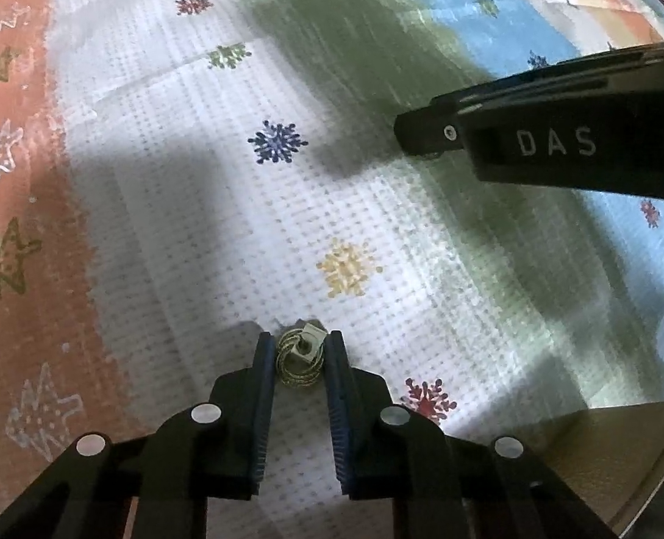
Estimate the distance between the camera and the point at (432,60). Use meters. Round it.
=> About 0.18 m.
Where along the depth axis is the point at (221,170), counting from the camera? Use meters. Round it.
=> About 0.14 m.
Estimate the camera's range to the point at (552,441). Use meters. Round it.
=> About 0.13 m.
The point at (550,455) or the point at (233,472): which one is nearer the camera?
=> The point at (233,472).
What's the distance to the point at (114,42) from the camera position? Use meters. Round it.
=> About 0.15 m.
